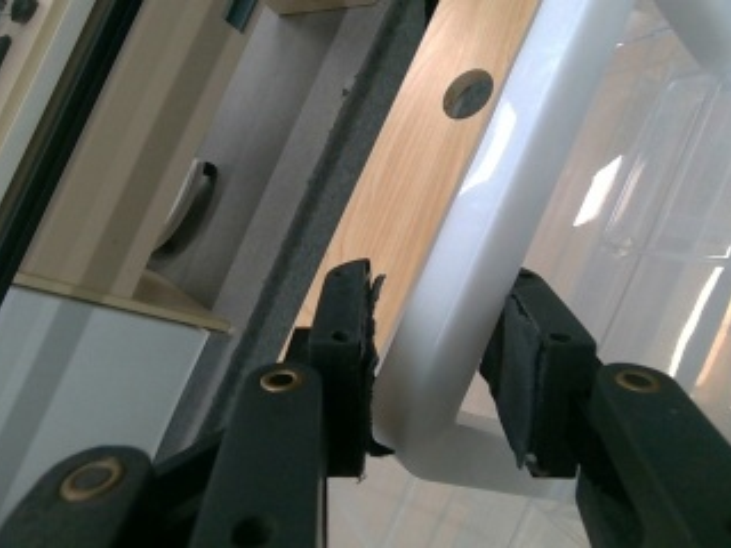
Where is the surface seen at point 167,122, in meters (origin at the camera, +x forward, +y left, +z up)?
(1.270, 0.505, 0.389)

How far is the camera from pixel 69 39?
1.045 metres

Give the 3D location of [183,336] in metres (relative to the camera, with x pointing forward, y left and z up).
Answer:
(1.432, 0.522, -0.181)

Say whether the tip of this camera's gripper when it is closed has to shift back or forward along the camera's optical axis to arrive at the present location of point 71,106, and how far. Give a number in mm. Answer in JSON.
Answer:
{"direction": "forward", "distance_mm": 709}

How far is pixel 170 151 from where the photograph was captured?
1293 millimetres

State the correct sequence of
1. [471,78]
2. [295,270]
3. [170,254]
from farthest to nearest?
[170,254], [295,270], [471,78]

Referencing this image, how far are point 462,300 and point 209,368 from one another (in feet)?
4.989

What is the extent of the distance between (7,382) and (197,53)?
919 millimetres

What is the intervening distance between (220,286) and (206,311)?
0.307ft

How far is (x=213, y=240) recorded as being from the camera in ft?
5.686

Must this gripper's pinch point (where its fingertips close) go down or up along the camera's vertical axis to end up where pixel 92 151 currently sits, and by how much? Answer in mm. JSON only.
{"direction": "up", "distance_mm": 294}

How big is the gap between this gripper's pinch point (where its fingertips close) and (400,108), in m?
0.407

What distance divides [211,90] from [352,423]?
1.407 m

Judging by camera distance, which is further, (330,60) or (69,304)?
(330,60)

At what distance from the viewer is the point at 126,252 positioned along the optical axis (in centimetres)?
128.6

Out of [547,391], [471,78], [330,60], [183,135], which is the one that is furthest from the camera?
[330,60]

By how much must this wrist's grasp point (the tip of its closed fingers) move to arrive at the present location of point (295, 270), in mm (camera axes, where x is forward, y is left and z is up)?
(1315, 212, 16)

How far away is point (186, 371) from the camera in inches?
57.85

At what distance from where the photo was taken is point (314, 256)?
4.591 feet

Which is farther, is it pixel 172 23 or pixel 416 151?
pixel 172 23

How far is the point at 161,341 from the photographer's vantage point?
54.63 inches

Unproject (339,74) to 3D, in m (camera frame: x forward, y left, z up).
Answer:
(1.557, 0.082, 0.631)

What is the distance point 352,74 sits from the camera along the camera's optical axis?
151.4cm

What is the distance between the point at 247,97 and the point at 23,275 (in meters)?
1.049

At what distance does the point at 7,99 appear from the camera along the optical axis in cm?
103.5

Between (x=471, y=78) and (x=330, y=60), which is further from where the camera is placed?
(x=330, y=60)

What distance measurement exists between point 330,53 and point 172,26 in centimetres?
55.6
